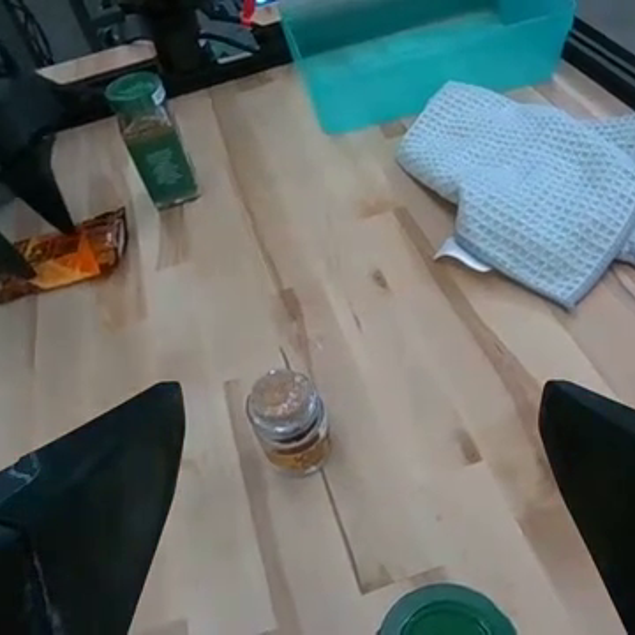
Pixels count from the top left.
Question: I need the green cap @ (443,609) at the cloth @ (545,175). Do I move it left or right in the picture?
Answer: Right

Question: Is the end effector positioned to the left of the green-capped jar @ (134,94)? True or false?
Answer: False

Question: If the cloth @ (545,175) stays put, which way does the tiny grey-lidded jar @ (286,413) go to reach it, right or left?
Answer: Right

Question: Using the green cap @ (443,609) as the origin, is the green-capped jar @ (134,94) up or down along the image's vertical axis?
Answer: Up

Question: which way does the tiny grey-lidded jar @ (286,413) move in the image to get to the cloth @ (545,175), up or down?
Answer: Up

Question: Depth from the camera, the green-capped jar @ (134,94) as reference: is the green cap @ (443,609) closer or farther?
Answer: Closer

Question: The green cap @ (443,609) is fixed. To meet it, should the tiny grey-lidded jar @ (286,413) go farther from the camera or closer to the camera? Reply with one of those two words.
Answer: Closer

